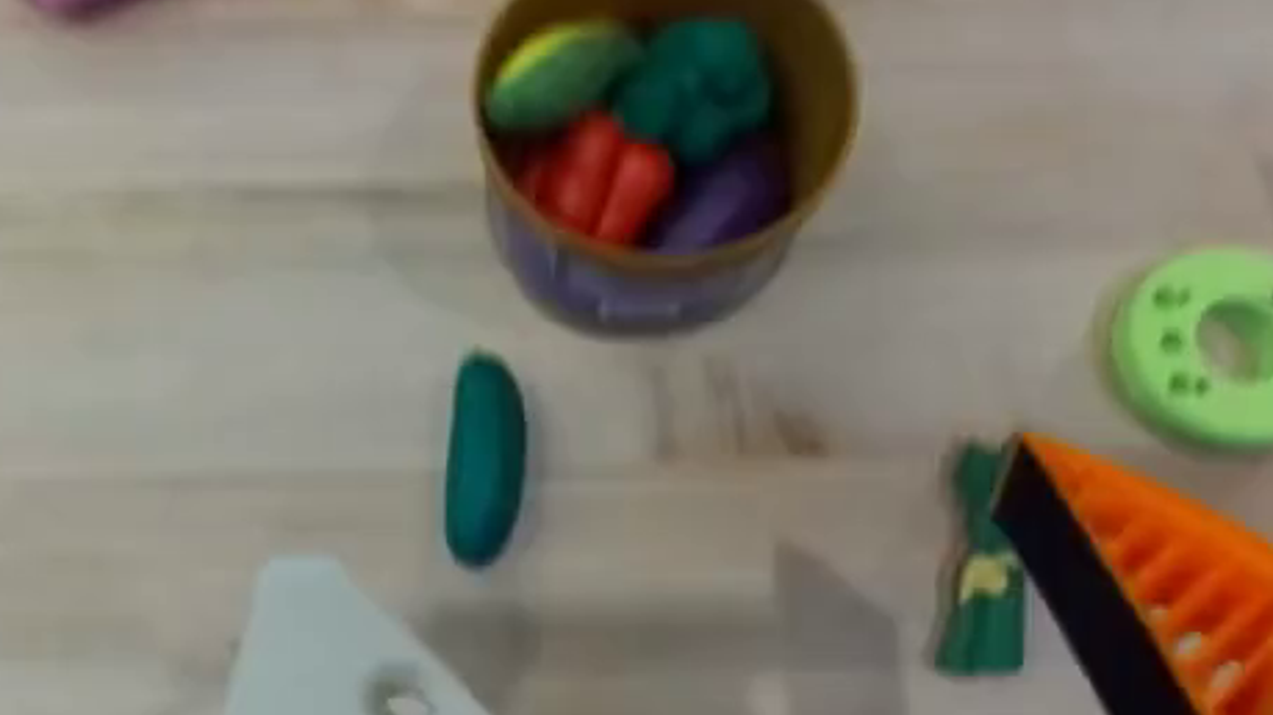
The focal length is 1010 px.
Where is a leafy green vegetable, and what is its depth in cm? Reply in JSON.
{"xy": [977, 591], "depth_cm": 40.1}
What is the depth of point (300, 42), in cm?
50.1
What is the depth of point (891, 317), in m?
0.453
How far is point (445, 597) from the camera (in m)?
0.421
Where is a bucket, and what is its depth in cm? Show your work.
Position in the image: (672, 120)
Edge pixels: (481, 151), (847, 151)
Apparent span = 847 - 481 = 366 px
Real span ≈ 13.9 cm
Distance from the camera = focal length × real span / apparent span = 1010 × 13.9 / 366 = 38.4 cm
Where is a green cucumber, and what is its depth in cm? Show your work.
Position in the image: (483, 458)
Edge pixels: (480, 567), (494, 357)
Apparent span = √((494 - 480)² + (567 - 357)²) = 210 px
Real span ≈ 8.8 cm
Distance from the camera = focal length × real span / apparent span = 1010 × 8.8 / 210 = 42.3 cm
